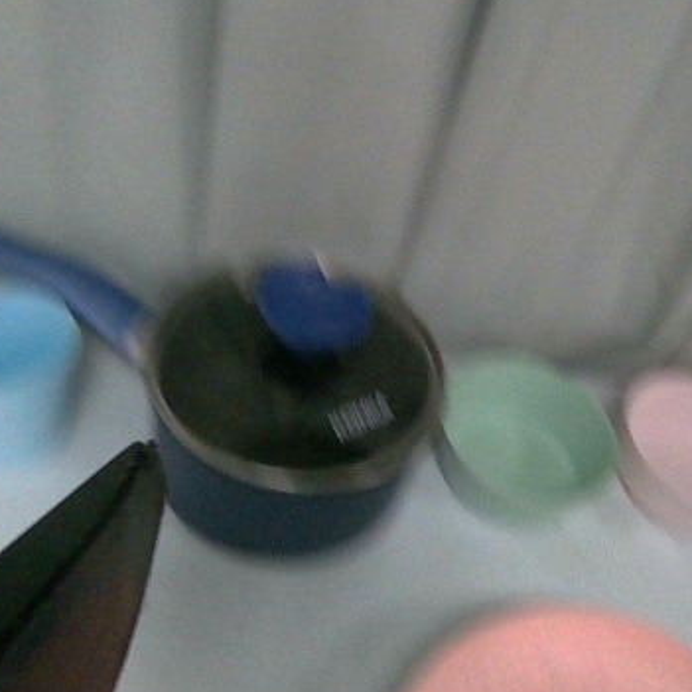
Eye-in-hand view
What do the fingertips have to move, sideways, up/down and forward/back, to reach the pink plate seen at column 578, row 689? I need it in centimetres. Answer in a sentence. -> That's 9.4 cm right, 31.6 cm down and 16.9 cm forward.
